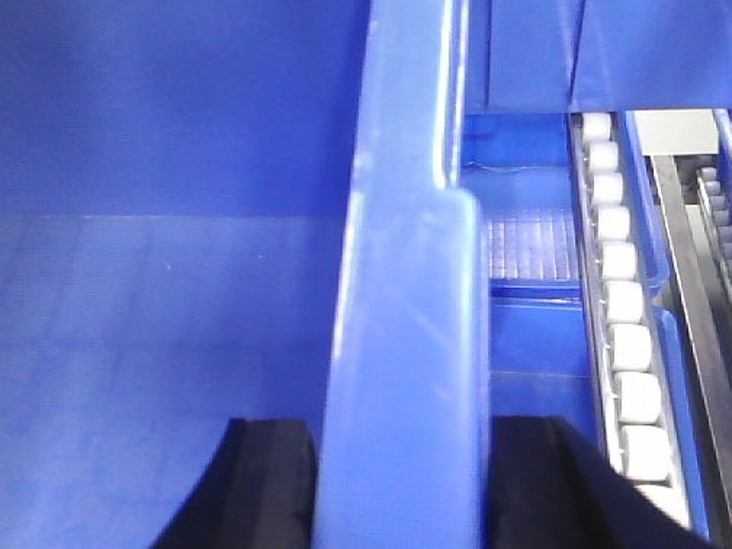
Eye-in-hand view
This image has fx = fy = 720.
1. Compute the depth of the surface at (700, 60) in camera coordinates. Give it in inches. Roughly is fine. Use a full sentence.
In this image, the depth of the surface at (700, 60) is roughly 21 inches.
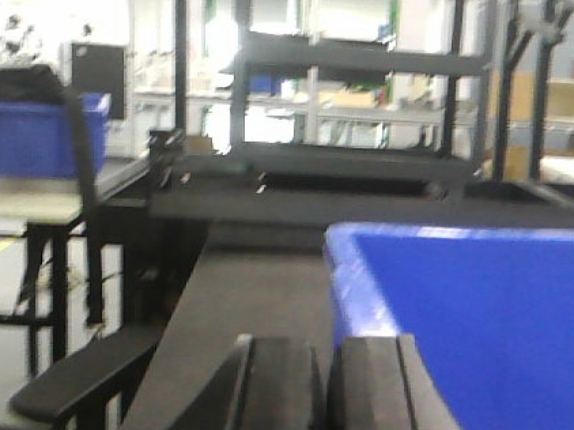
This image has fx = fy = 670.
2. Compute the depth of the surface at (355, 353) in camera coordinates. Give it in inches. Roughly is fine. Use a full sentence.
In this image, the depth of the surface at (355, 353) is roughly 4 inches.
